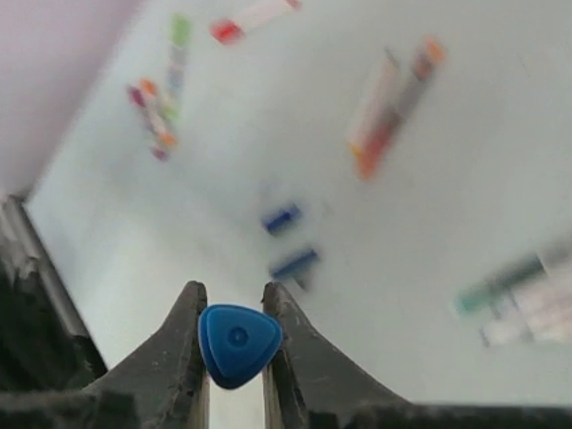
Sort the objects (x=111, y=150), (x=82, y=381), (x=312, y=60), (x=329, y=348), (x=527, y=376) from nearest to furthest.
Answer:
(x=329, y=348) < (x=527, y=376) < (x=312, y=60) < (x=82, y=381) < (x=111, y=150)

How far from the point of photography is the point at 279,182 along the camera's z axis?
0.514 m

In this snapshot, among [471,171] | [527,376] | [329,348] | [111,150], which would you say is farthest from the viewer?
[111,150]

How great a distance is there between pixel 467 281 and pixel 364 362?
0.090 m

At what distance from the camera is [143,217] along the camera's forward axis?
0.634m

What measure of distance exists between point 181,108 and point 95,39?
0.312 metres

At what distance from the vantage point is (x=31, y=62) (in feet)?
2.715

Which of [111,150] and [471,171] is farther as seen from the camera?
[111,150]

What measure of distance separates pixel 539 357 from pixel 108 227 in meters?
0.496

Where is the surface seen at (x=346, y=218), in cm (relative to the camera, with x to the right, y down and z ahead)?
(4.6, 0.3, 45.5)

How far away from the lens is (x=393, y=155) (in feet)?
1.464

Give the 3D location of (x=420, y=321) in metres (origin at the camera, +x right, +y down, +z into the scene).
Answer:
(0.088, 0.071, 0.388)

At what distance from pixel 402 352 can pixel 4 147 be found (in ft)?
2.386

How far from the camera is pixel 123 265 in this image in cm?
62.9

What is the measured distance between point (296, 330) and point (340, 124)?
1.300ft

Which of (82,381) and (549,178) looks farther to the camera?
(82,381)

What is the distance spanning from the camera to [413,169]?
1.412ft

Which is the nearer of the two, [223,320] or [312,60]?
[223,320]

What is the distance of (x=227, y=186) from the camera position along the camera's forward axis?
0.557 m

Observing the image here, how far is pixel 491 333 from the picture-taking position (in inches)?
13.98

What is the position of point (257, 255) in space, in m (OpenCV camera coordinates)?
(-0.026, 0.036, 0.502)

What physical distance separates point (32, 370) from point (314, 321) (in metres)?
0.212

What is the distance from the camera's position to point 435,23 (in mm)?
462
